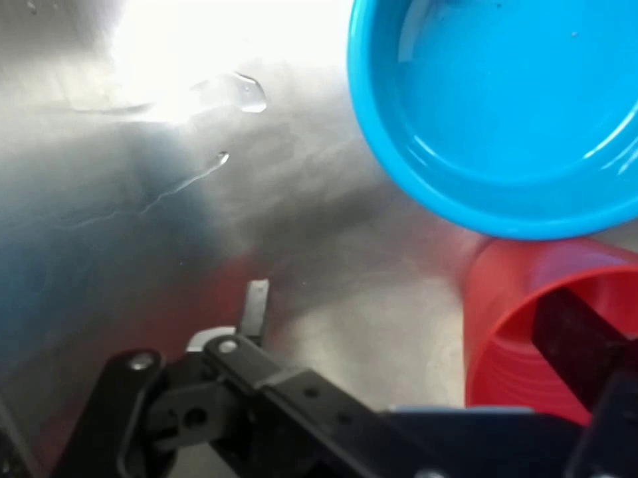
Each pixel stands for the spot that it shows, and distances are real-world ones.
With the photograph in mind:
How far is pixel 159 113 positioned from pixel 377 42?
0.300 feet

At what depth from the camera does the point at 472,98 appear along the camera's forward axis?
0.585ft

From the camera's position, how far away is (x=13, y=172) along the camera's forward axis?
13.5 cm

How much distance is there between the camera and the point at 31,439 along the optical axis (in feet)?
0.383

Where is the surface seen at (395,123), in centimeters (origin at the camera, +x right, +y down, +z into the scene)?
(2.7, -4.0, 17.0)

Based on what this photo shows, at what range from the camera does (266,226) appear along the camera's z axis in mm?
210

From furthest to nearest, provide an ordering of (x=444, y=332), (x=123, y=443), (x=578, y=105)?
(x=444, y=332) > (x=578, y=105) > (x=123, y=443)

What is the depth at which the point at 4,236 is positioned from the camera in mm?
126

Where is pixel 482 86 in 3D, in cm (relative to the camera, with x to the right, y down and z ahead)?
(5.9, -5.5, 17.7)

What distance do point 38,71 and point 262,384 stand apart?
12.9cm

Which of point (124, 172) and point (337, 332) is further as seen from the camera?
point (337, 332)

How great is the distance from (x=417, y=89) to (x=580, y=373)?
0.108m

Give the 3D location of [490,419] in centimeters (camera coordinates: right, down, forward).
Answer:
(3.3, 3.5, 9.4)

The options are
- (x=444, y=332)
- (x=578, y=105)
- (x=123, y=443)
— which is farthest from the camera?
(x=444, y=332)

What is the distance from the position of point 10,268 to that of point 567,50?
0.611ft

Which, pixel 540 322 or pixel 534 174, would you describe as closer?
pixel 540 322

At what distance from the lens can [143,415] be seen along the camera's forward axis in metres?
0.092

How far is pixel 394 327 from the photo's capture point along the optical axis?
217 mm

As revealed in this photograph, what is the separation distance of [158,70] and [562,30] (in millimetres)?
150

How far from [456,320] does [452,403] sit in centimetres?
4.2

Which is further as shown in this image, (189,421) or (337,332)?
(337,332)

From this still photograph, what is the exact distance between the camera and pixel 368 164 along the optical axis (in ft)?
0.646

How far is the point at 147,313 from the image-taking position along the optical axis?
17.4 centimetres
